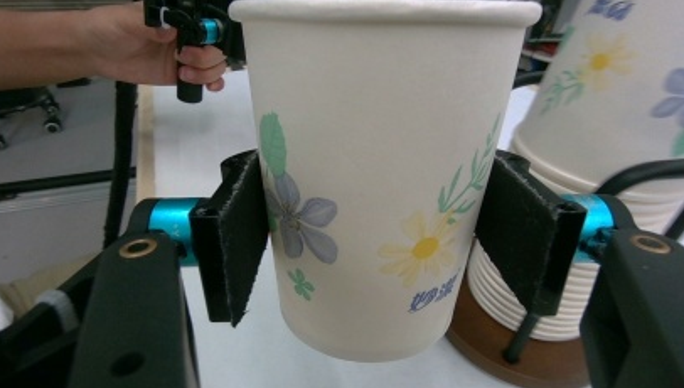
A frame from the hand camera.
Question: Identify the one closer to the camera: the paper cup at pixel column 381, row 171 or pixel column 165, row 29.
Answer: The paper cup at pixel column 381, row 171.

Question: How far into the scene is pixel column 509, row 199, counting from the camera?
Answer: ~7.9 cm.

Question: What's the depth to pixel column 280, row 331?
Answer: ~20.6 cm.

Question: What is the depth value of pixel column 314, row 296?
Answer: ~8.2 cm.

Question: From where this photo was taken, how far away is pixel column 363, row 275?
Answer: ~7.4 cm.

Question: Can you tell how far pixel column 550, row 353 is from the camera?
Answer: ~18.8 cm.

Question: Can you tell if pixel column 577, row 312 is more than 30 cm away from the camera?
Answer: Nope.

